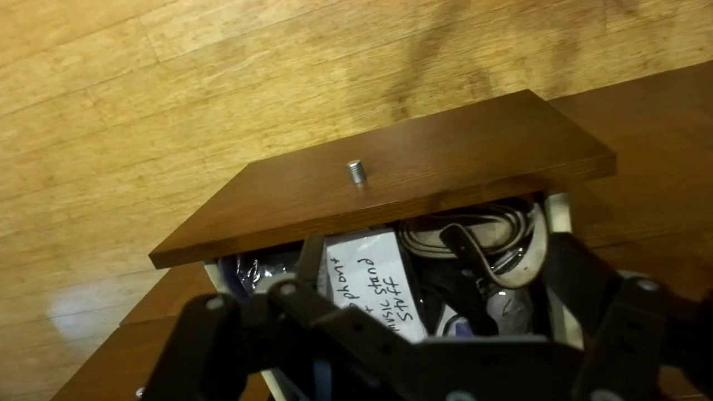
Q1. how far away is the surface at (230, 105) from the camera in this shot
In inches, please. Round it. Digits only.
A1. 50

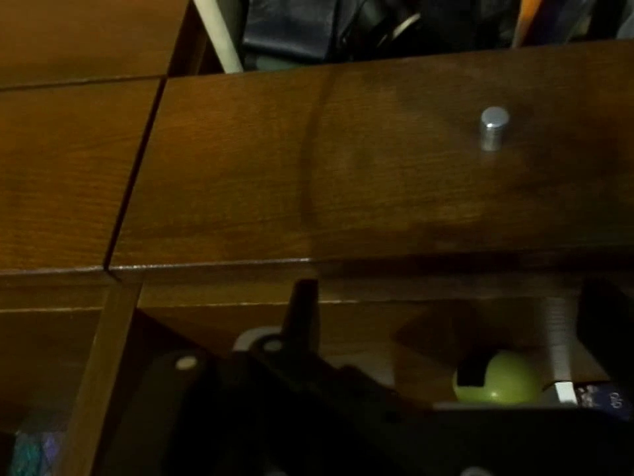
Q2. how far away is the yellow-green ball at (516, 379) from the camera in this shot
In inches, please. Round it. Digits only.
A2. 10

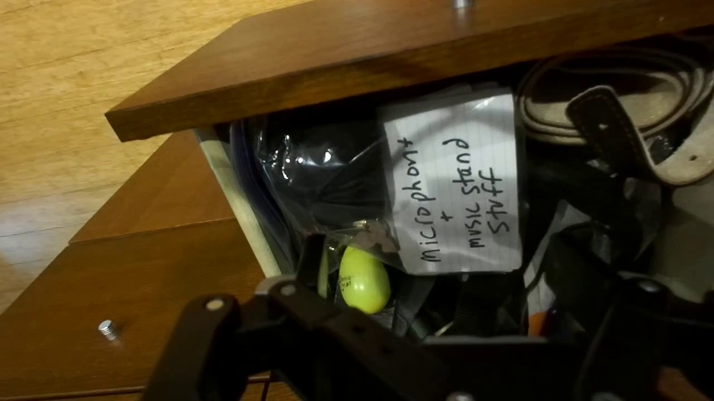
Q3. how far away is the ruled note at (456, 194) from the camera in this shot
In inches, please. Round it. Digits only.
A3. 10

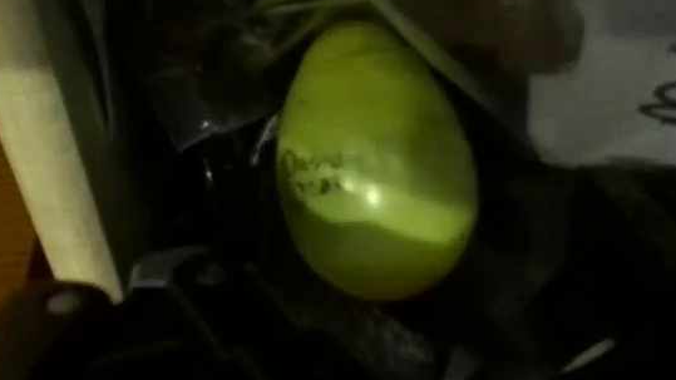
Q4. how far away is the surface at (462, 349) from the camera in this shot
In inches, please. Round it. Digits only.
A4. 8

